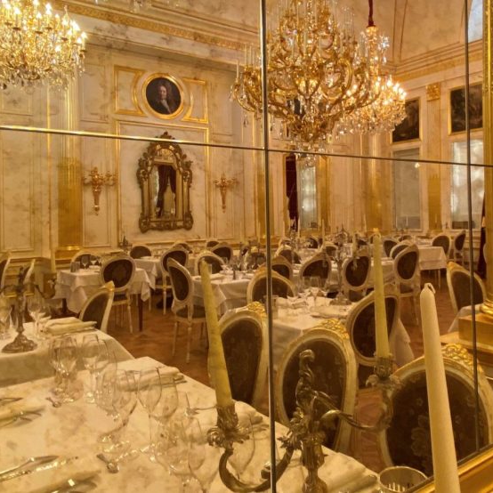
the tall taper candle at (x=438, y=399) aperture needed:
0.02m
